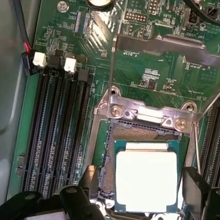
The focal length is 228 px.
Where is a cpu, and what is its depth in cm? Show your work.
Position in the image: (146, 179)
Endpoints: (148, 141), (148, 212)
Span in the image = 212 - 141 = 71 px
True span ≈ 5.1 cm
Distance from the camera = focal length · true span / span in the image = 228 · 5.1 / 71 = 16.4 cm
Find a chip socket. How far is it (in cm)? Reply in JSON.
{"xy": [110, 157], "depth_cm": 16.0}
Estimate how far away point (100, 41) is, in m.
0.16
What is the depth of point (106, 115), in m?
0.16
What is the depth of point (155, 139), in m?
0.16
